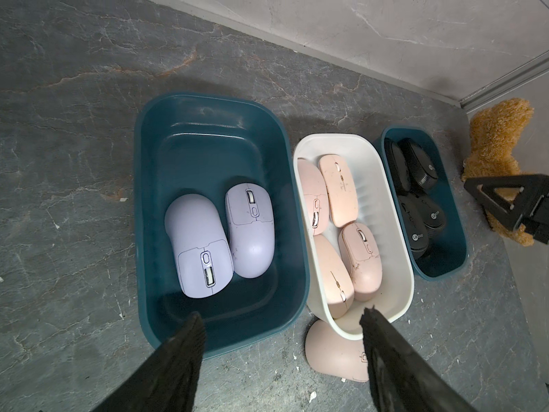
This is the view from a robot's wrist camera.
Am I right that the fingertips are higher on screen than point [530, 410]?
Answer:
yes
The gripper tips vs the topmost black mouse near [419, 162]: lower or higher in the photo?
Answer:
lower
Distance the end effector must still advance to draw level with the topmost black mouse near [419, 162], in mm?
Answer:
327 millimeters
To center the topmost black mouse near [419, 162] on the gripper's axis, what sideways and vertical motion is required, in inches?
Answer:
right 9.4 inches; down 1.8 inches
